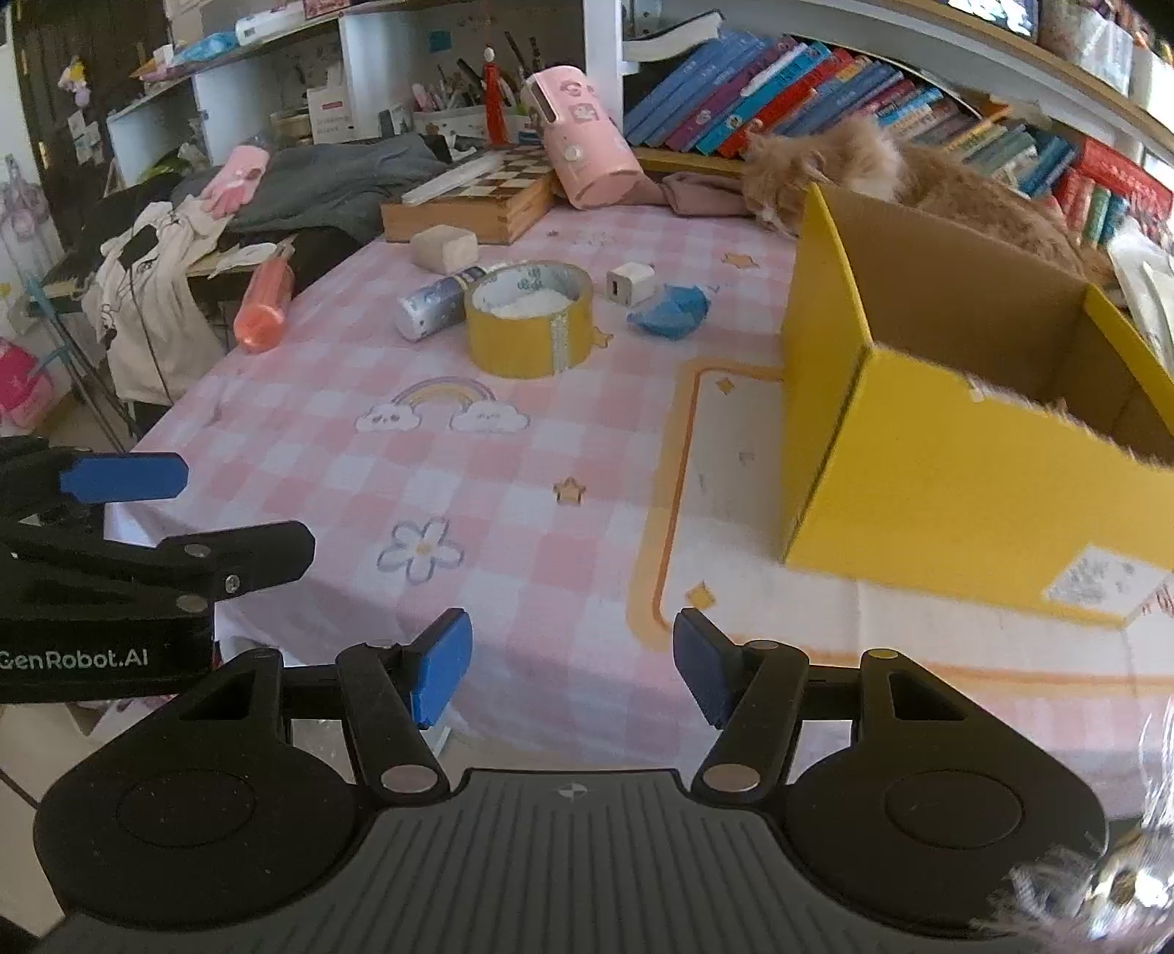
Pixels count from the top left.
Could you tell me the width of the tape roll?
7.8 cm.
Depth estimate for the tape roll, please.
32.0 cm.
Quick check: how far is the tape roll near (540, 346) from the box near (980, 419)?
24.1 cm.
